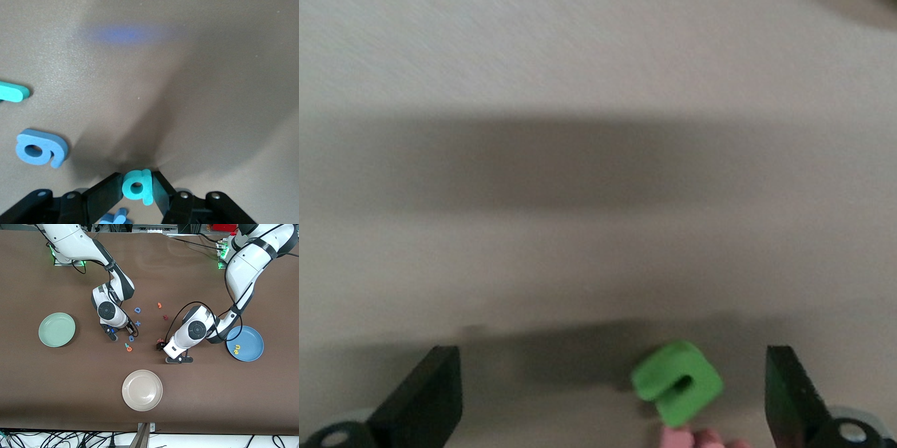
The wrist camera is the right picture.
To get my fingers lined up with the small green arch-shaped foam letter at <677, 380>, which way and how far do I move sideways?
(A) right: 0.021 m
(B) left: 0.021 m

A

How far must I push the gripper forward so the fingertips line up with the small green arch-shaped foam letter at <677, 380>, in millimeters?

11 mm.

